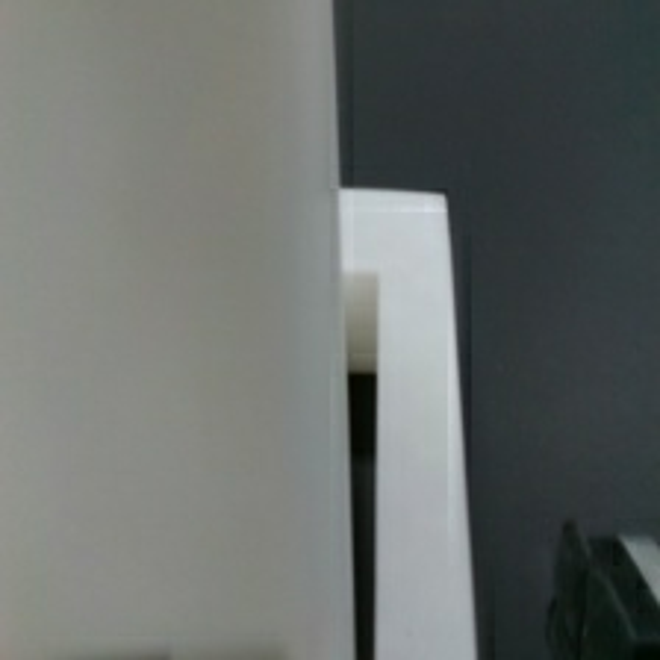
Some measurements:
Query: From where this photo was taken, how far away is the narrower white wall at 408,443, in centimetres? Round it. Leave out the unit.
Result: 12
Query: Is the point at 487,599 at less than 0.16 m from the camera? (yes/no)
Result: Yes
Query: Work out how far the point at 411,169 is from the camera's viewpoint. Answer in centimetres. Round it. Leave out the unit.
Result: 18
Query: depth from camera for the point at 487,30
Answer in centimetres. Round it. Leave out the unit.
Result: 21
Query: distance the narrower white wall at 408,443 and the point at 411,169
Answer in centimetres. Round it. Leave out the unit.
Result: 8
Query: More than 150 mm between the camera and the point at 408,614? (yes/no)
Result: No
